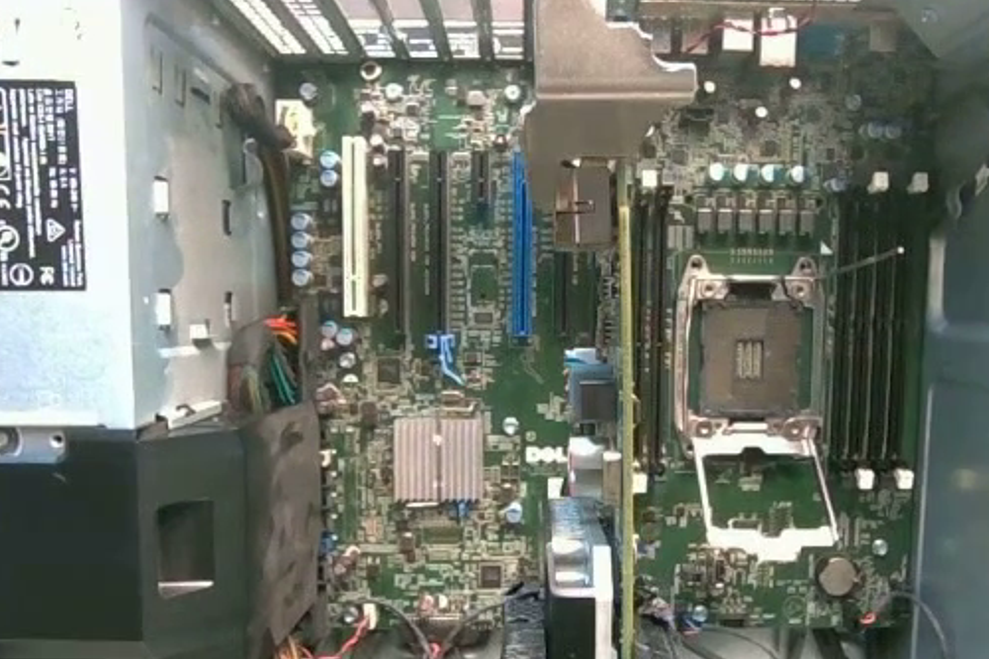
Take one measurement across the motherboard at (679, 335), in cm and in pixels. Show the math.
Actual size: about 31.0 cm
Edge pixels: (312, 358), (920, 320)
Apparent size = sqrt((920 - 312)^2 + (358 - 320)^2) = 609 px
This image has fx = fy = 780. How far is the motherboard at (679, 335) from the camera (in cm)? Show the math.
Depth = focal length * actual size / apparent size = 780 * 31.0 / 609 = 39.7 cm
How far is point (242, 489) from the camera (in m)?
0.28
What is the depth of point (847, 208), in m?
0.39
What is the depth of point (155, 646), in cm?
25.7
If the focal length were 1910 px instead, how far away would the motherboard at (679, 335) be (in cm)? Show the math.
Depth = focal length * actual size / apparent size = 1910 * 31.0 / 609 = 97.2 cm
